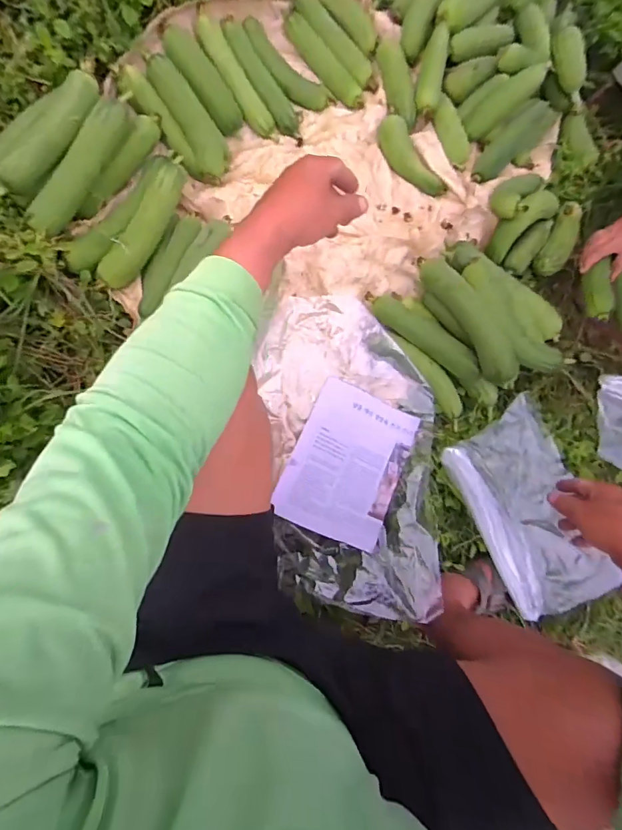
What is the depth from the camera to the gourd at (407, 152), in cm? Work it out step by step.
Opposite edges: (386, 115), (439, 196)
Real size parallel to the image plane ~ 19.2 cm
Size in the image = sqrt((439 - 386)**2 + (196 - 115)**2) = 97 px
Focal length ~ 430 px
Depth = focal length * real size / size in the image = 430 * 19.2 / 97 = 85.1 cm
